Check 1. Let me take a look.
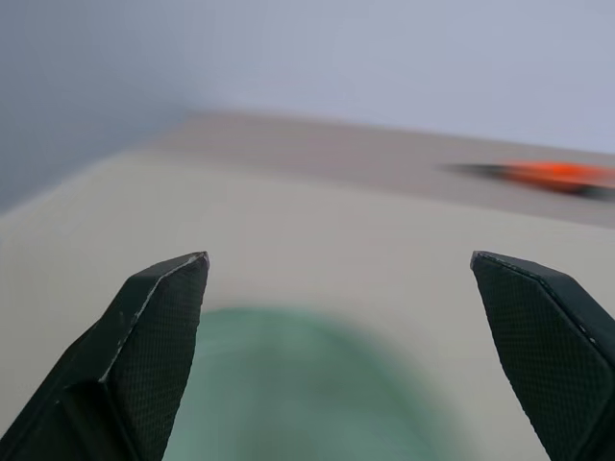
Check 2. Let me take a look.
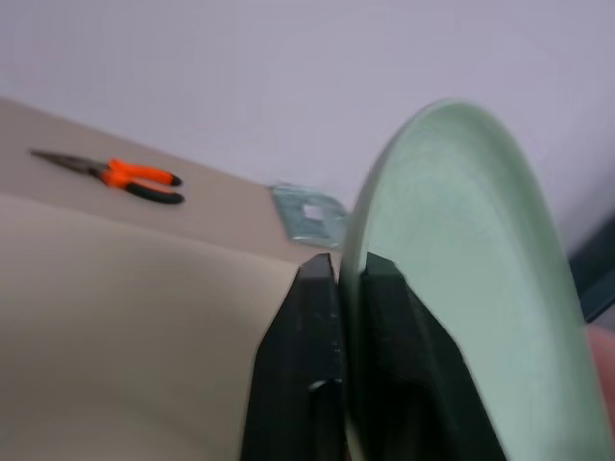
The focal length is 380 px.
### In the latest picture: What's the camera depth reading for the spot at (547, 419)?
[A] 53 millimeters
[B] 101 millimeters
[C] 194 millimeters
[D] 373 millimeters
[C]

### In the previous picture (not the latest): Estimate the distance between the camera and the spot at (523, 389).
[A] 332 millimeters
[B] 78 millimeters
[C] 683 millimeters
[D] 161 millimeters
[B]

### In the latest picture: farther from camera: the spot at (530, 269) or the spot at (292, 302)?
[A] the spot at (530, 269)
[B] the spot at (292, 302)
[A]

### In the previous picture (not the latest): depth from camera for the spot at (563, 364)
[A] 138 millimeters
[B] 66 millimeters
[B]

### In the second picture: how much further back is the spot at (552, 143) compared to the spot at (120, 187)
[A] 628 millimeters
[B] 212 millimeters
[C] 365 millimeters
[C]

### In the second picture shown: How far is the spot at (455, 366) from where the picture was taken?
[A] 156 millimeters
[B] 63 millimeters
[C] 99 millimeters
[B]

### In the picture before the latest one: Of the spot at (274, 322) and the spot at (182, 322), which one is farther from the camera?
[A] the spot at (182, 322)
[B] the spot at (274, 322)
[B]

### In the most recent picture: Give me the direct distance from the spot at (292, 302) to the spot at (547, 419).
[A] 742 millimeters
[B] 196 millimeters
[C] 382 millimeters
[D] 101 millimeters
[B]

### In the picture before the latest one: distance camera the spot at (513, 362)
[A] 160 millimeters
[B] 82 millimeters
[B]

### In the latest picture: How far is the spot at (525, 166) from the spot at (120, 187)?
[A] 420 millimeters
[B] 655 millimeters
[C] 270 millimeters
[A]

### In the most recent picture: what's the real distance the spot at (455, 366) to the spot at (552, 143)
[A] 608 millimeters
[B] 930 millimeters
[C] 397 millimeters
[B]

